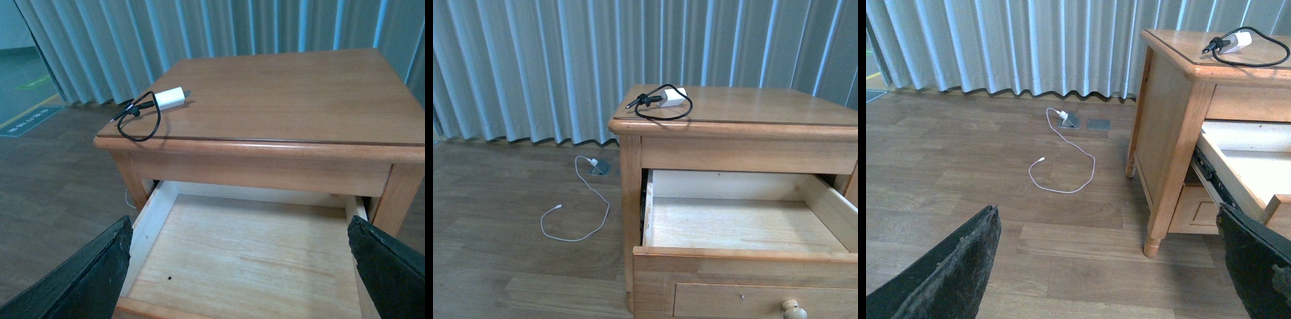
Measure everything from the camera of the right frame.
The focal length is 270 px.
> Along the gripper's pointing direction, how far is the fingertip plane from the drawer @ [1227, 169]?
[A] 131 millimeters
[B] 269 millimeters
B
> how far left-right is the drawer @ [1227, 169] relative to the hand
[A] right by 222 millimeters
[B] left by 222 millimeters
A
